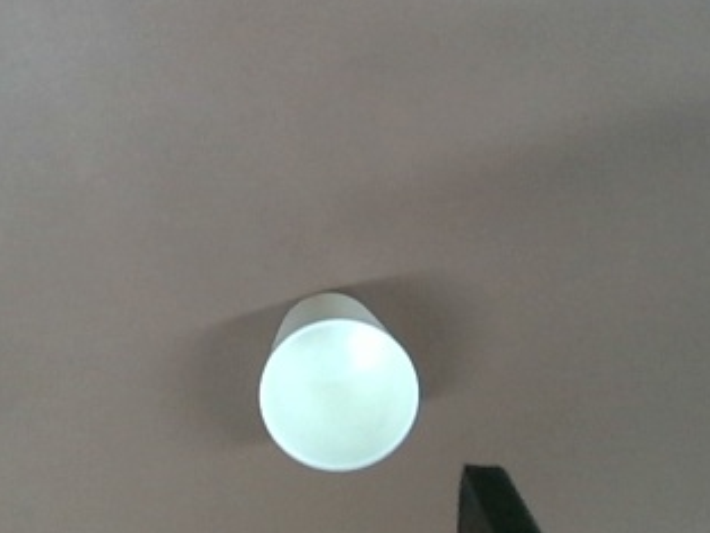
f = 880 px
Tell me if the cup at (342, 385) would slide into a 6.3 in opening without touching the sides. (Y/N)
Y
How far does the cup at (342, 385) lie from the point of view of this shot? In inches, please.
16.6
